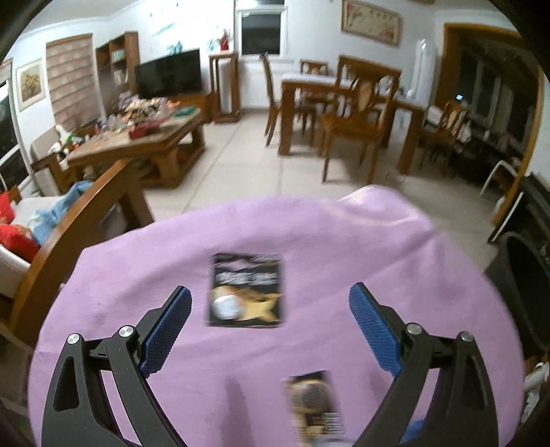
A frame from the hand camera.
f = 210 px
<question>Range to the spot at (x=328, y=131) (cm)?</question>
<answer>About 142.1 cm.</answer>
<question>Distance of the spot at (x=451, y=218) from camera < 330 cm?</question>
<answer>yes</answer>
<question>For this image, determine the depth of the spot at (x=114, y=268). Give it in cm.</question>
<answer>16.7 cm, roughly.</answer>
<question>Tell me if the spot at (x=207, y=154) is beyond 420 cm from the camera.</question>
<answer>no</answer>
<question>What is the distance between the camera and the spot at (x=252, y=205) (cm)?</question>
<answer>Its depth is about 22.4 cm.</answer>
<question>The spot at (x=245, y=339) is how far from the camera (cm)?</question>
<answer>It's 13.7 cm away.</answer>
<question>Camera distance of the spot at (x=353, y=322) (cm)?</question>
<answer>Roughly 14.5 cm from the viewpoint.</answer>
